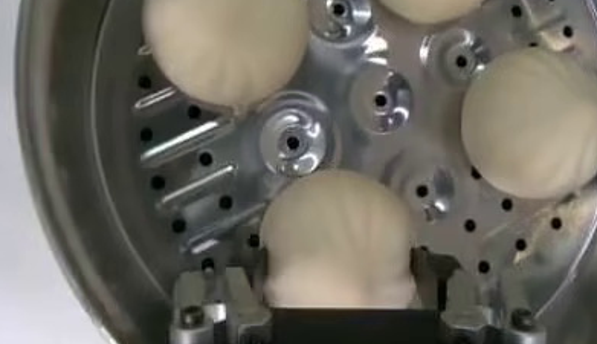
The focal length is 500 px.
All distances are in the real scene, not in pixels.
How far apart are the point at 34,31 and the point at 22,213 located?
0.24 meters

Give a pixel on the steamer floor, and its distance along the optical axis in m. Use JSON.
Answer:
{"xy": [290, 141], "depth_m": 0.251}

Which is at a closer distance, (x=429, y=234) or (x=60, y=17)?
(x=60, y=17)

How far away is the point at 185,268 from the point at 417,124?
136 millimetres

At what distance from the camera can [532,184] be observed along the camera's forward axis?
23.6 centimetres

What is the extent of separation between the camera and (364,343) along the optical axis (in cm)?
15.0

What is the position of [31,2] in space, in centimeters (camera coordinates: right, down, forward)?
(-9.2, -5.8, 17.1)

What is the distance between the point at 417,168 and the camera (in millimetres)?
258

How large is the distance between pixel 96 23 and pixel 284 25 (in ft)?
0.28

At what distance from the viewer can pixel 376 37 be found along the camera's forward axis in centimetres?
25.6

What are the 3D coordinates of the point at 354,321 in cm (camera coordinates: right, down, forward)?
(1.8, 4.7, 15.9)

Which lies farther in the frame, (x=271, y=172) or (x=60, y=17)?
(x=271, y=172)

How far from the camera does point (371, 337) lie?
5.98 inches

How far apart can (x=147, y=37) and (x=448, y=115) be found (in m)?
0.15

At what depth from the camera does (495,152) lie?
23.7cm

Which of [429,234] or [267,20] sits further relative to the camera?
[429,234]

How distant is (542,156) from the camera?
226mm

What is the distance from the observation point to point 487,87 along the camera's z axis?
23.8 centimetres
